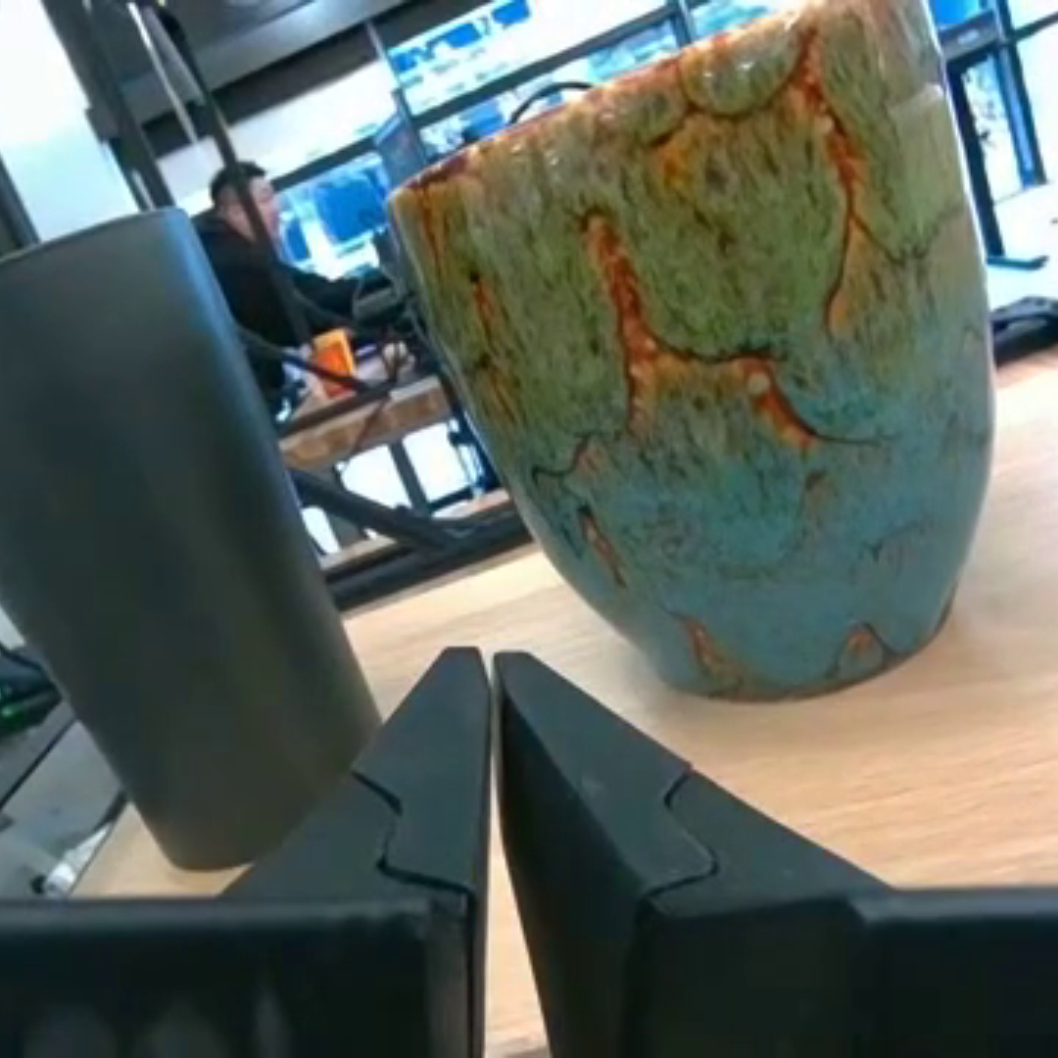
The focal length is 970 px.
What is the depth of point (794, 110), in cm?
13.3
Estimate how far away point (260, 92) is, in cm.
464.4
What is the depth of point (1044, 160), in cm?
428.9
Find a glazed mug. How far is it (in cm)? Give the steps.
Location: (718, 383)
Endpoints: (500, 472), (986, 278)
Apparent size = sqrt((986 - 500)^2 + (472 - 278)^2) = 523 px
Physical size: about 8.6 cm
Distance = focal length * physical size / apparent size = 970 * 8.6 / 523 = 16.0 cm
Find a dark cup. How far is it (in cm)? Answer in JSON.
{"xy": [119, 530], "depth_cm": 18.5}
